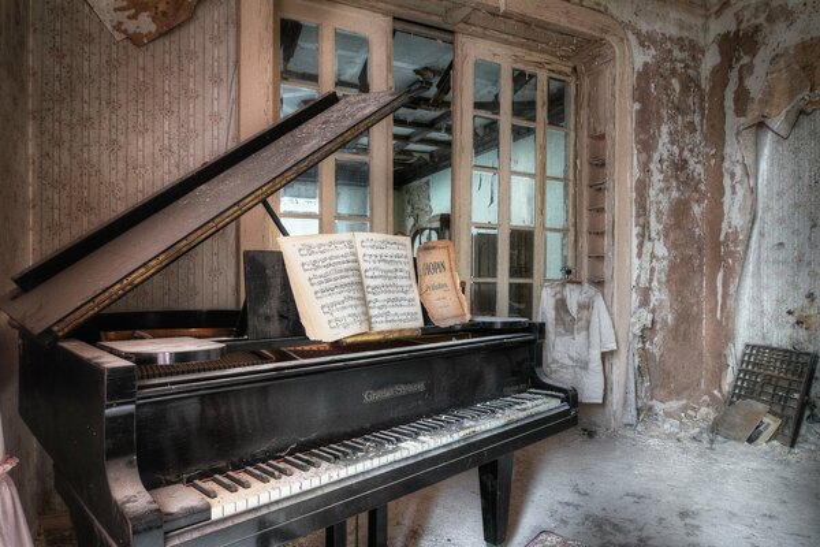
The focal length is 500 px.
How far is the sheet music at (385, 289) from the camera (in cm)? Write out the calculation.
Endpoints: (381, 233), (397, 330)
Physical size ~ 32.8 cm
Size in the image = sqrt((397 - 381)**2 + (330 - 233)**2) = 98 px
Depth = focal length * physical size / size in the image = 500 * 32.8 / 98 = 167.3 cm
